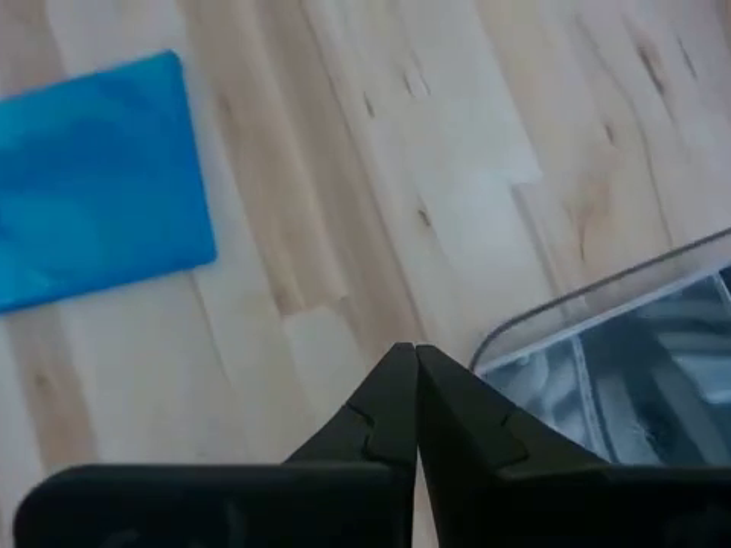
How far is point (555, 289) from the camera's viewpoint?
0.935ft

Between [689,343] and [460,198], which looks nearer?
[689,343]

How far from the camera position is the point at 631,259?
0.28 m

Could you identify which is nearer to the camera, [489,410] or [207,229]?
[489,410]

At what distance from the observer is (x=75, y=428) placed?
1.022 ft

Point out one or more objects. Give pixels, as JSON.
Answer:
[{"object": "clear tub", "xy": [670, 379]}]

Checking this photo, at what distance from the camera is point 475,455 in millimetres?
63

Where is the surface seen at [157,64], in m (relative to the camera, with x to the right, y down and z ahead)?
(-0.132, -0.134, 0.314)

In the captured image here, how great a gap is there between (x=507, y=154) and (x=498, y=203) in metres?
0.03

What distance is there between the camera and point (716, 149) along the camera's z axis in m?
0.28

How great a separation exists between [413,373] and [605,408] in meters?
0.20

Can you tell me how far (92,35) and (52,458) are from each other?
0.912ft

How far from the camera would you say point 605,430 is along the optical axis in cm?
24.8

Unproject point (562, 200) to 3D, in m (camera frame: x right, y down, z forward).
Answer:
(0.115, -0.043, 0.288)

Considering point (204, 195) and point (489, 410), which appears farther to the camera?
point (204, 195)

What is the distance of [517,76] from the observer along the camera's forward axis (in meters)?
0.30

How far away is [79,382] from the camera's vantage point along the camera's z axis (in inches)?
12.32

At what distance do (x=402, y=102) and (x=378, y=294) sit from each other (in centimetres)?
11.8
